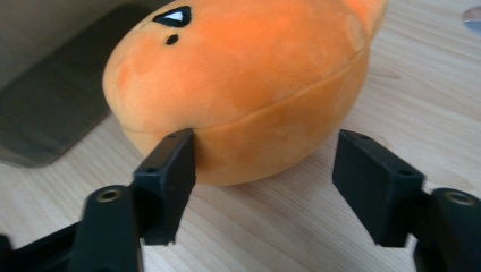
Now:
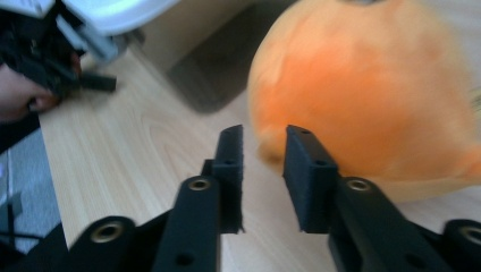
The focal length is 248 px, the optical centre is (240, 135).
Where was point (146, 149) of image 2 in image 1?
out of view
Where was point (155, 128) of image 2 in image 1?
out of view
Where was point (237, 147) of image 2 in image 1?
on the gripper
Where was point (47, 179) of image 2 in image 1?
out of view
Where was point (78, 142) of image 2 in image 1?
out of view
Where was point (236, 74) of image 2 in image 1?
[87, 105]
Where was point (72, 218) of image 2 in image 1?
out of view
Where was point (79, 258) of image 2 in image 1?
on the gripper
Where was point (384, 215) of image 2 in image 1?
on the gripper
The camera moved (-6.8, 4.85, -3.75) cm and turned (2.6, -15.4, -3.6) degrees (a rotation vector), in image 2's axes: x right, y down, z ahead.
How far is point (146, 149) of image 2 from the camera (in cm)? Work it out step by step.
In image 1: out of view, so can't triangulate
Depth by eye ≈ 26.4 cm
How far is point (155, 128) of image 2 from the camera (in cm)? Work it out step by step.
In image 1: out of view, so can't triangulate
Depth by eye ≈ 27.8 cm
